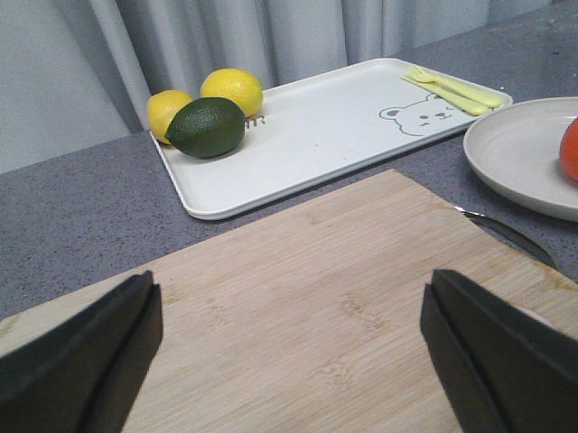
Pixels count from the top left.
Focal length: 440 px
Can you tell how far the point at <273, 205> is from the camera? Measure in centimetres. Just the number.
40.1
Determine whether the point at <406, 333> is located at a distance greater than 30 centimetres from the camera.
No
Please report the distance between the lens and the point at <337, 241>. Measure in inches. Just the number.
12.8
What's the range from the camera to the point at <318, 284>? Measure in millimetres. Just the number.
292
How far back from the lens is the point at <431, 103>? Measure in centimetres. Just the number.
53.5
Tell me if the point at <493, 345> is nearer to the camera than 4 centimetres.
No
